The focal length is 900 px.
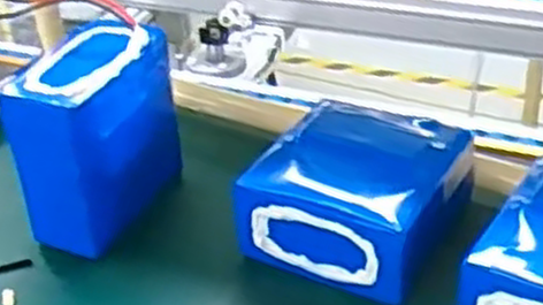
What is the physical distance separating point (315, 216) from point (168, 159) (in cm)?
17.8

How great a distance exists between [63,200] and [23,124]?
0.235ft

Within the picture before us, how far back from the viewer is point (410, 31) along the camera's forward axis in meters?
1.69

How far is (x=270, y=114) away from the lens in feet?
3.23

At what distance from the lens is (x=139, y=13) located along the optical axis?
1721 mm

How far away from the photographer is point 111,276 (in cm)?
73.4

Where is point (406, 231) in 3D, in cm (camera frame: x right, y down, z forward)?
(9.7, 5.7, 64.5)

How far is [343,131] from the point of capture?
28.75 inches

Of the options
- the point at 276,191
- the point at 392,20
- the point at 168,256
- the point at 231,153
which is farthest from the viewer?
the point at 392,20

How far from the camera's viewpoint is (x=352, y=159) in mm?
721

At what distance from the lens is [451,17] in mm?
1686

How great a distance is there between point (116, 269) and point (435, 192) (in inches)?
10.59

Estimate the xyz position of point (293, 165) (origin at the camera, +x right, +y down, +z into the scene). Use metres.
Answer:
(0.018, 0.010, 0.711)

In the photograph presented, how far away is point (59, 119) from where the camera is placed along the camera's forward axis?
26.41 inches

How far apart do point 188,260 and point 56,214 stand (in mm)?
115

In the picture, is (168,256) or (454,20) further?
(454,20)

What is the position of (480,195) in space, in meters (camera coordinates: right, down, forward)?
(0.175, 0.036, 0.759)

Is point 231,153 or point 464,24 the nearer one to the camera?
point 231,153

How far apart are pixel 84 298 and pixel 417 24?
112.0cm

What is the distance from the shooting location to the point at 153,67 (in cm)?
72.6

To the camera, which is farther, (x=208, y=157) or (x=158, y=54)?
(x=208, y=157)

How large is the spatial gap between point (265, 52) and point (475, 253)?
1.03m

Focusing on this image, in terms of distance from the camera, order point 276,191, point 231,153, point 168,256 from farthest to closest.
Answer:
1. point 231,153
2. point 168,256
3. point 276,191
